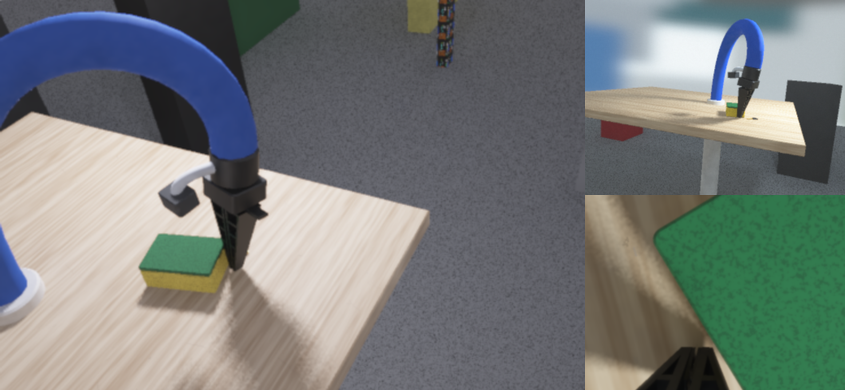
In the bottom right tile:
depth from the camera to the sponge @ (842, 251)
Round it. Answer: 10 centimeters
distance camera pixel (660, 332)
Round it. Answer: 14 centimeters
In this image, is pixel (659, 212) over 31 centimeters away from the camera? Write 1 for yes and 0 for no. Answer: 0
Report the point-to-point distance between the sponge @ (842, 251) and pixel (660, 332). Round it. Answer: 8 centimeters
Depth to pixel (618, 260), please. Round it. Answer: 14 centimeters
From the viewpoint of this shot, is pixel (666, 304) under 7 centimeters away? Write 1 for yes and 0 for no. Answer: 0
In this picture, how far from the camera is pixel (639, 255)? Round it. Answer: 14 centimeters
